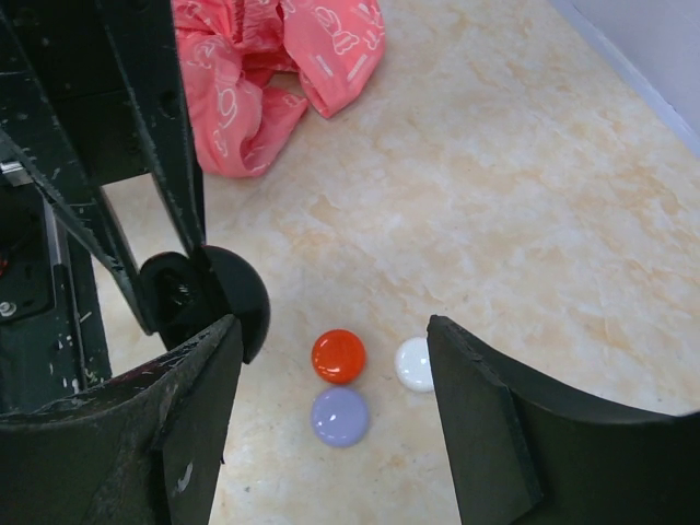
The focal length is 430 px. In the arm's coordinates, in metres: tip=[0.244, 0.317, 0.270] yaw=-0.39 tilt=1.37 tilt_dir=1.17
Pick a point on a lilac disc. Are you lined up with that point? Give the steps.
Lilac disc: pixel (339, 412)
Spot straight below the gripper: (324, 423)
Offset right in the image ≈ 0.012 m
Offset up in the image ≈ 0.009 m
Image right, in the arm's axes = (cos(yaw), sin(yaw)) = (cos(-0.39), sin(-0.39)) = (0.925, -0.380)
Image up, in the arm's axes = (-sin(yaw), cos(yaw)) = (0.380, 0.925)
Move = offset right × image right + offset up × image up = 0.012 × (0.925, -0.380) + 0.009 × (0.380, 0.925) = (0.015, 0.004) m
Goal = tip + move = (0.244, 0.317) + (0.015, 0.004) = (0.259, 0.321) m
Length of the move = √(0.015² + 0.004²) = 0.016 m
Lined up (within 0.02 m)? 0.016 < 0.02, so yes
